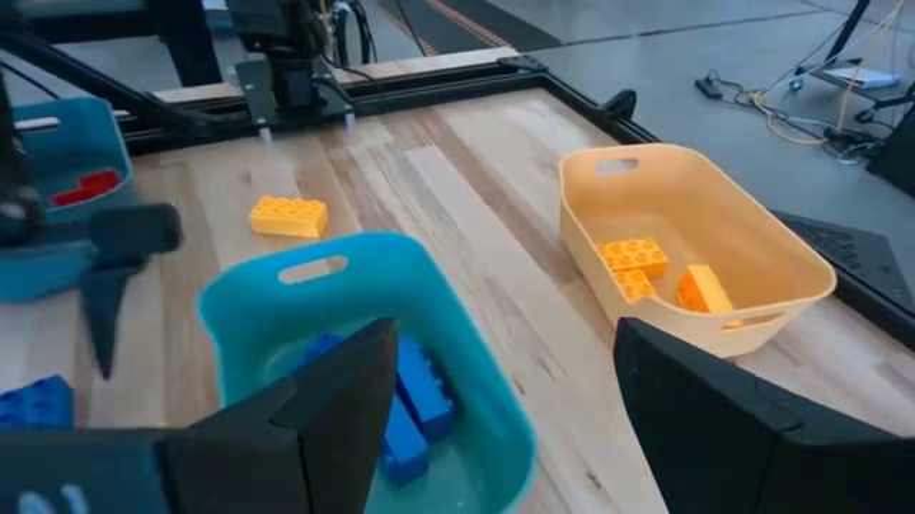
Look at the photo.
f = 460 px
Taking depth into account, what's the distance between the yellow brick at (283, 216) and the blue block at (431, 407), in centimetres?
24.8 centimetres.
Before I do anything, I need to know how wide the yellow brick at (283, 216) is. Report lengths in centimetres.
3.5 centimetres.
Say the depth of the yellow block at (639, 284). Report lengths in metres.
0.378 metres.
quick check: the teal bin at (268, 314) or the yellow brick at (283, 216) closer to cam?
The teal bin.
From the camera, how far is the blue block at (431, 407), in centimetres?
27.8 centimetres.
